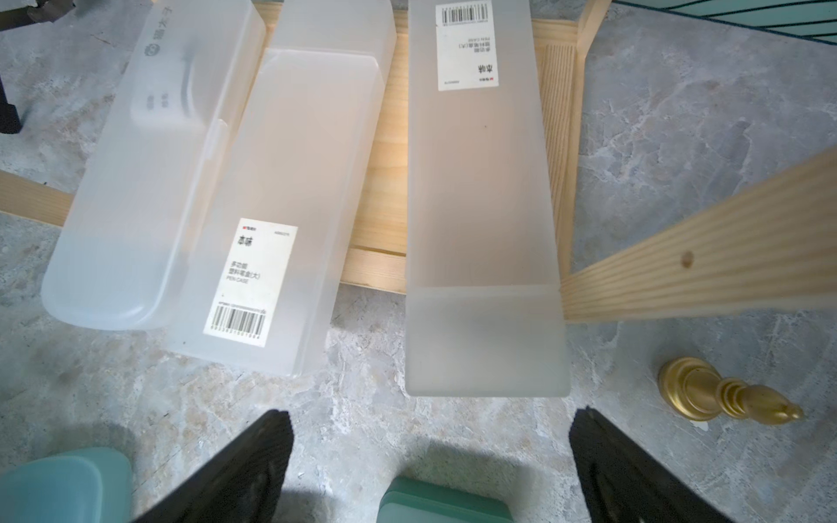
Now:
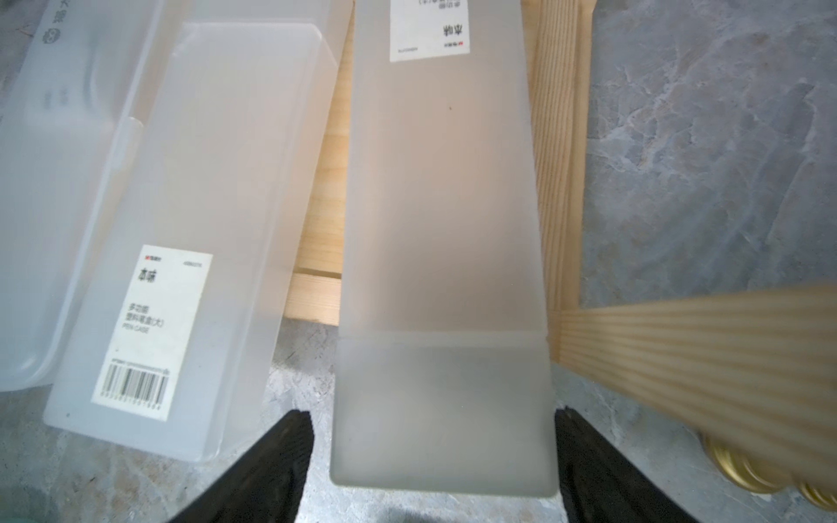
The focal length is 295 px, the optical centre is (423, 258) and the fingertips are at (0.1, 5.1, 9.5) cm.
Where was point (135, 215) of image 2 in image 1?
[234, 195]
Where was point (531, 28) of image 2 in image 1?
[539, 68]
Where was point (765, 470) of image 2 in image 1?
[701, 400]
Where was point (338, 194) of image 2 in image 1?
[383, 188]
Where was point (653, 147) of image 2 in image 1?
[629, 164]
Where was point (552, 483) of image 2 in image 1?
[566, 387]
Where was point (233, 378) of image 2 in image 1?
[311, 320]
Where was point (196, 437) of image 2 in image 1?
[288, 360]
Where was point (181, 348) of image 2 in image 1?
[275, 294]
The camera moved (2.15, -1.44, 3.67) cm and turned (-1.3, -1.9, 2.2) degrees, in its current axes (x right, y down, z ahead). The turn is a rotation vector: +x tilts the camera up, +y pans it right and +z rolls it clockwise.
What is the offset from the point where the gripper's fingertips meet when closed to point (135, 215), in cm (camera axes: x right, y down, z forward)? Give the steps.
Match in image 1: (234, 195)
Lens distortion: small
With the camera's turn undone = (234, 195) rotated by (1.3, 1.9, -2.2) degrees = (244, 196)
Parallax in x = 244 - 135 = 109 px
Pixels from centre = 244 - 423 = -179 px
Depth = (focal length * move right - pixels from centre * move ahead) / parallax = (295 * 2.15 - (-179) * 3.67) / 109 = (634.25 - (-656.93)) / 109 = 1291.18 / 109 = 11.8 cm
Right of the camera = (x - centre x) * depth / focal length = (135 - 423) * 11.8 / 295 = -11.5 cm
Down from the camera = (y - centre y) * depth / focal length = (215 - 258) * 11.8 / 295 = -1.7 cm
From the fingertips = (right, down, depth) - fingertips = (-11.5, -1.7, 11.8) - (0.1, 5.1, 9.5) = (-11.6, -6.8, 2.3) cm
Between the fingers? no
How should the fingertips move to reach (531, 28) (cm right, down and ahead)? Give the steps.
Match in image 1: (539, 68)
Lens distortion: small
With the camera's turn undone = (539, 68) rotated by (1.3, 1.9, -2.2) degrees = (545, 51)
Parallax in y = 51 - 28 = 23 px
Pixels from centre = 51 - 258 = -207 px
Depth = (focal length * move down - pixels from centre * move ahead) / parallax = (295 * (-1.44) - (-207) * 3.67) / 23 = (-424.8 - (-759.69)) / 23 = 334.89 / 23 = 14.6 cm
Right of the camera: about 5.3 cm
Down from the camera: about -10.7 cm
From the fingertips = (right, down, depth) - fingertips = (5.3, -10.7, 14.6) - (0.1, 5.1, 9.5) = (5.2, -15.8, 5.1) cm
Between the fingers? no
